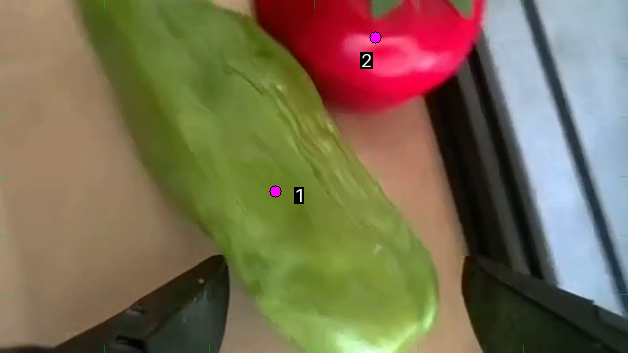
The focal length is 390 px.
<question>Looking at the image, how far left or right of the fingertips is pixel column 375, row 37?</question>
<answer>0.6cm to the right</answer>
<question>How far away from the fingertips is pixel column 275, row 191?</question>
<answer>About 3.6cm</answer>
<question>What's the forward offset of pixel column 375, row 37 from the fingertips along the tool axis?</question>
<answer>About 0.8cm</answer>
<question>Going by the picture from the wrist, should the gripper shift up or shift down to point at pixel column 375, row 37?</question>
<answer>Up</answer>
